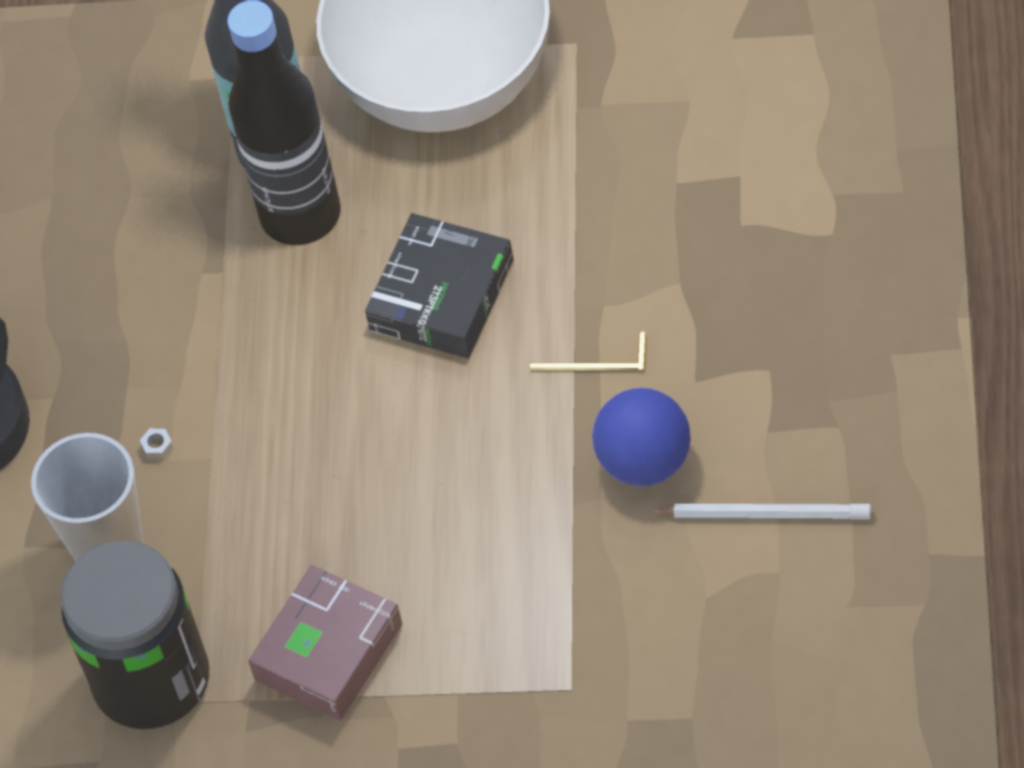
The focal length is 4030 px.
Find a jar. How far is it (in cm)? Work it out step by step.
Location: (134, 635)
Edges: (76, 655), (192, 614)
Apparent span = sqrt((192 - 76)**2 + (655 - 614)**2) = 123 px
Actual span ~ 8.0 cm
Depth = focal length * actual span / apparent span = 4030 * 8.0 / 123 = 262.1 cm
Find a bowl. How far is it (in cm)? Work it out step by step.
Location: (432, 56)
Edges: (328, 66), (537, 66)
Apparent span = 537 - 328 = 209 px
Actual span ~ 15.5 cm
Depth = focal length * actual span / apparent span = 4030 * 15.5 / 209 = 298.9 cm
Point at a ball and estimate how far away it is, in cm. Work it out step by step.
Location: (641, 437)
Edges: (614, 397), (669, 477)
Apparent span = sqrt((669 - 614)**2 + (477 - 397)**2) = 97 px
Actual span ~ 6.5 cm
Depth = focal length * actual span / apparent span = 4030 * 6.5 / 97 = 270.1 cm
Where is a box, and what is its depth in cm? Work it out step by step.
Location: (439, 285)
Edges: (413, 342), (465, 227)
Apparent span = sqrt((465 - 413)**2 + (342 - 227)**2) = 126 px
Actual span ~ 9.2 cm
Depth = focal length * actual span / apparent span = 4030 * 9.2 / 126 = 294.3 cm
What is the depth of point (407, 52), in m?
2.96
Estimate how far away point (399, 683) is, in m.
2.69
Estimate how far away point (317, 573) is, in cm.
271.1
